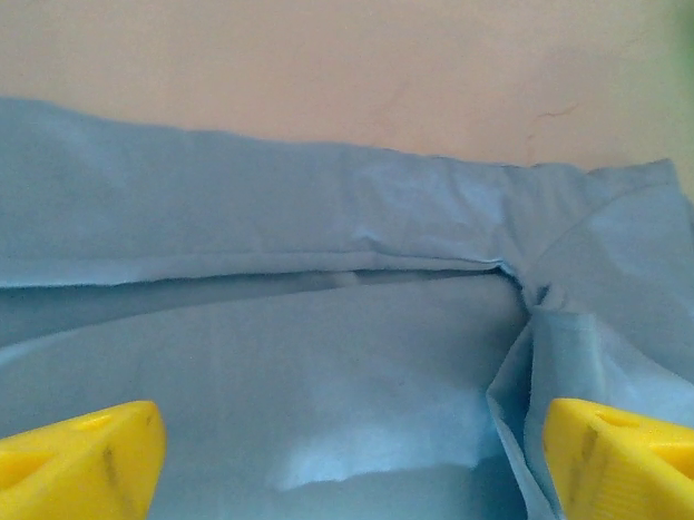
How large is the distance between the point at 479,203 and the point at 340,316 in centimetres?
12.0

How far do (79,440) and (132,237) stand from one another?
0.532 ft

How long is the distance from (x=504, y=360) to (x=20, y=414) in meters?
0.245

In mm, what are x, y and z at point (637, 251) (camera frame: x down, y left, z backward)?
(-7, -223, -333)

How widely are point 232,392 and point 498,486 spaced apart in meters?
0.160

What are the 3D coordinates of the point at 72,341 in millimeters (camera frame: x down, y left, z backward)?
(37, 126, -198)

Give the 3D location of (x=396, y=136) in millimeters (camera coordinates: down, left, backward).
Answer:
(-88, -35, -312)

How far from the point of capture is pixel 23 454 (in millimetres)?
72

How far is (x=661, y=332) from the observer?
1.076 ft

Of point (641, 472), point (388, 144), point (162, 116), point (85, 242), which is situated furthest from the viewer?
point (388, 144)

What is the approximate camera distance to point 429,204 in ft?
0.906

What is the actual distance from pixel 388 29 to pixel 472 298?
0.722 ft

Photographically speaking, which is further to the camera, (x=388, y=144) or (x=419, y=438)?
(x=388, y=144)

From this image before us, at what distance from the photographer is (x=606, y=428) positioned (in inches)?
2.94

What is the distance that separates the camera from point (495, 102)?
0.362 metres

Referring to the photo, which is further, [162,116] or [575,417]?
[162,116]

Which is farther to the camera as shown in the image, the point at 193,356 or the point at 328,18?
the point at 328,18

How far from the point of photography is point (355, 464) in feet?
0.751

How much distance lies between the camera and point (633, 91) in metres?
0.447

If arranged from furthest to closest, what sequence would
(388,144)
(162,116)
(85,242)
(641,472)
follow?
1. (388,144)
2. (162,116)
3. (85,242)
4. (641,472)

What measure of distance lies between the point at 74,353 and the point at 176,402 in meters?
0.051

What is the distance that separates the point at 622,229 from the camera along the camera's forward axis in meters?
0.329

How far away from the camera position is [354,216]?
0.847ft
